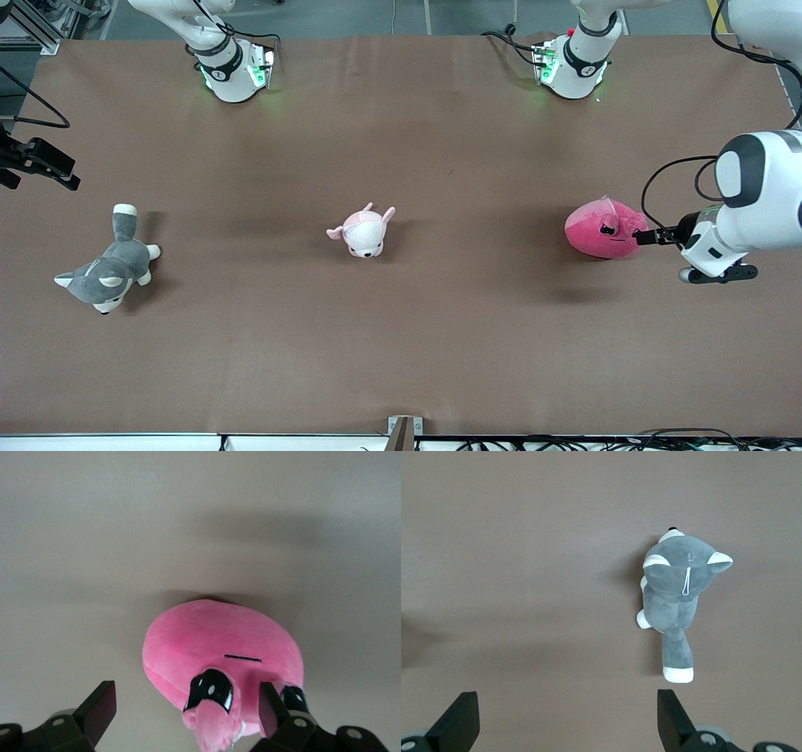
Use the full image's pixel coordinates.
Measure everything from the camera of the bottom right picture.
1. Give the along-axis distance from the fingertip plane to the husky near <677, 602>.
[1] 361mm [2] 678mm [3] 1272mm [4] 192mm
[1]
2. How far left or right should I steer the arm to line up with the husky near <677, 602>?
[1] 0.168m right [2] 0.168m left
[1]
